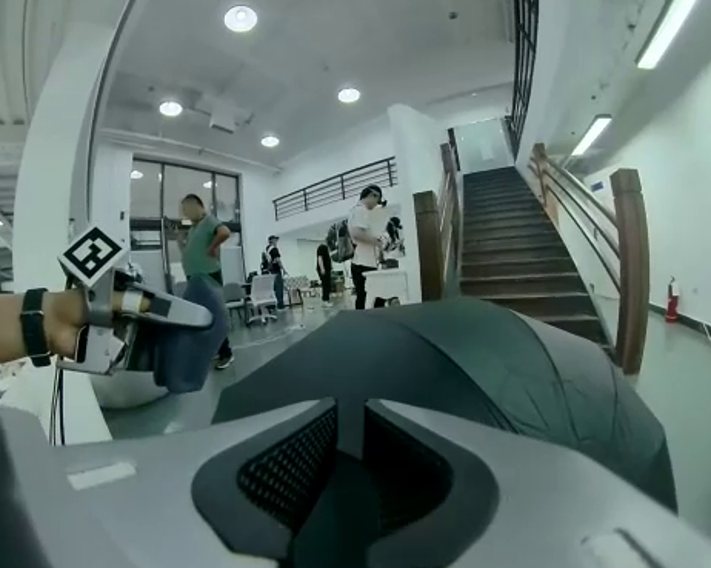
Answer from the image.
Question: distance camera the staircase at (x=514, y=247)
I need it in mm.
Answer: The z-distance from the camera to the staircase at (x=514, y=247) is 2302 mm.

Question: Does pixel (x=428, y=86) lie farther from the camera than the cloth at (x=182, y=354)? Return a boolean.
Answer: True

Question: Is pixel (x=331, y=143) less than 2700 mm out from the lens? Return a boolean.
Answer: False

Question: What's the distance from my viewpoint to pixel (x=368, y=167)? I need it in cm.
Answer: Pixel (x=368, y=167) sits 606.4 cm from the camera.

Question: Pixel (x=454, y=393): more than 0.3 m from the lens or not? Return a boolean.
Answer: False

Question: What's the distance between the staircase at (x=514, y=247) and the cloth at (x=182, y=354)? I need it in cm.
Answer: The distance of the staircase at (x=514, y=247) from the cloth at (x=182, y=354) is about 290.9 cm.

